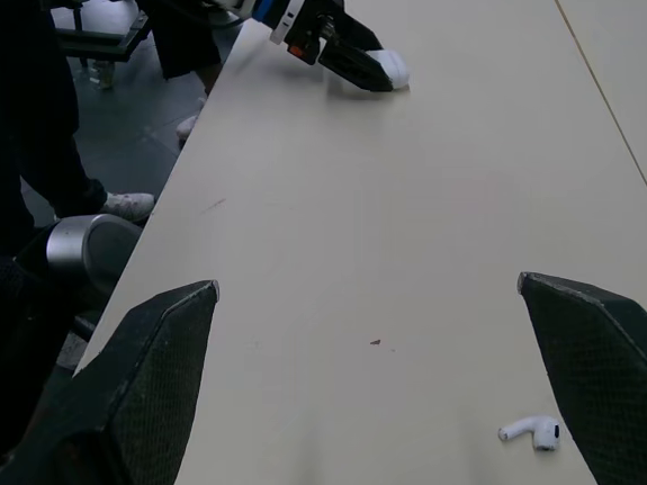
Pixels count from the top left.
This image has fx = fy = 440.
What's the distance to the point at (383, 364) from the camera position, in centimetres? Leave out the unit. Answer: 25.2
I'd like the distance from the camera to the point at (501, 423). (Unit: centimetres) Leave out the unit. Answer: 22.6
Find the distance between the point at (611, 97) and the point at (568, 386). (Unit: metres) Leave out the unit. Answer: 0.443
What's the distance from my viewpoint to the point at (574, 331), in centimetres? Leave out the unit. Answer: 8.1
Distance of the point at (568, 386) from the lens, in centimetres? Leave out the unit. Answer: 8.2
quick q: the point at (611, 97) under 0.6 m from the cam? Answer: yep
